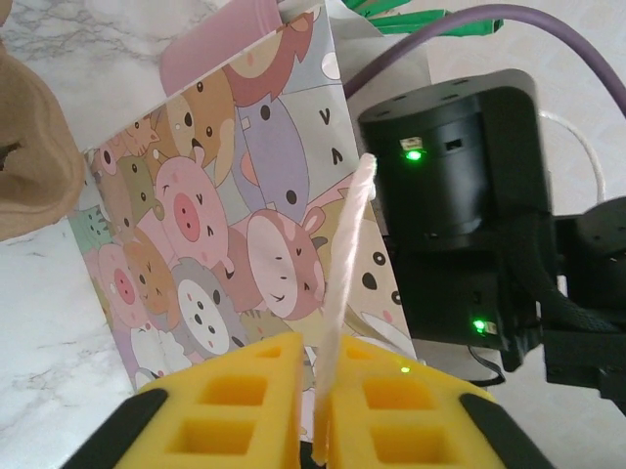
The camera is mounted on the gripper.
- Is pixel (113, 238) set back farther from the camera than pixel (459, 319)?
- Yes.
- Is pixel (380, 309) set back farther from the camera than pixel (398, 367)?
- Yes.
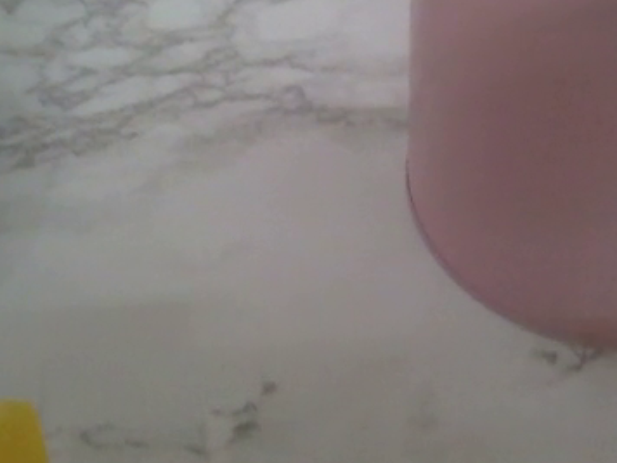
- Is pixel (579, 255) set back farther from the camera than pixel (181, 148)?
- No.
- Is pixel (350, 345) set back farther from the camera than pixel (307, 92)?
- No.
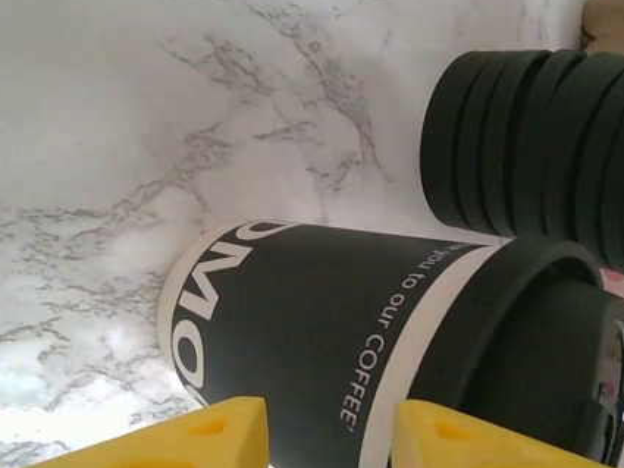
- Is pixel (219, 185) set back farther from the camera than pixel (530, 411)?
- Yes.
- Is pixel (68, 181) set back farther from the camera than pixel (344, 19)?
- No.
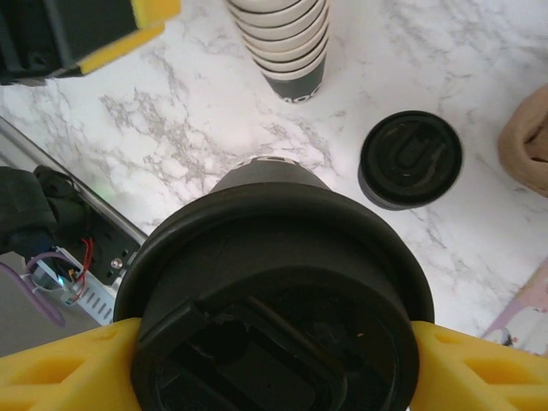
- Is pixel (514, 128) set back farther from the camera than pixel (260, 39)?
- Yes.
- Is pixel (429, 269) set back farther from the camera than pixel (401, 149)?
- Yes.
